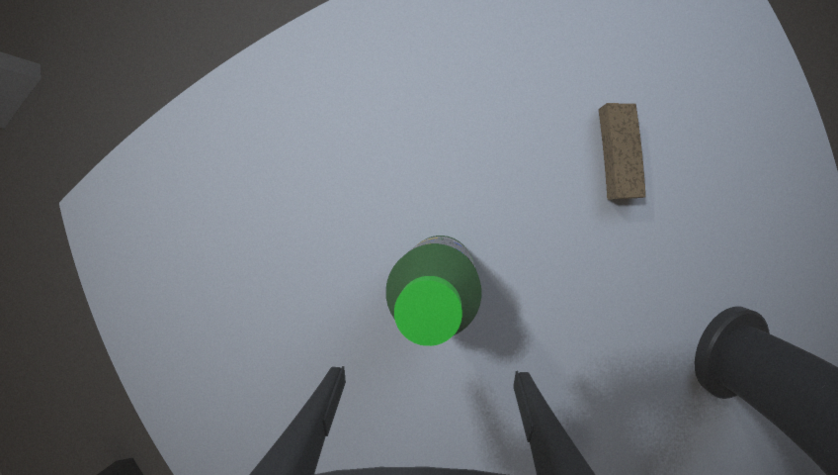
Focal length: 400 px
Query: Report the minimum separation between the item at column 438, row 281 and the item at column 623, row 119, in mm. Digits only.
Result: 123
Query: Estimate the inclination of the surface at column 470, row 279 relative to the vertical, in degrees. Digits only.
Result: 25
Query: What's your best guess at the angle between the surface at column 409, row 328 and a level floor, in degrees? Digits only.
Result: 0
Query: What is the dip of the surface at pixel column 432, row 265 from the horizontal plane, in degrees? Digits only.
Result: 65
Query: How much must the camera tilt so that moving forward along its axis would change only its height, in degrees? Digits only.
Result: 6
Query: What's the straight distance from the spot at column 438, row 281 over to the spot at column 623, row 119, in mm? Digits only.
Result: 217
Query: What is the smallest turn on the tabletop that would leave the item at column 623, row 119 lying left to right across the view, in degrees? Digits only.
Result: 86
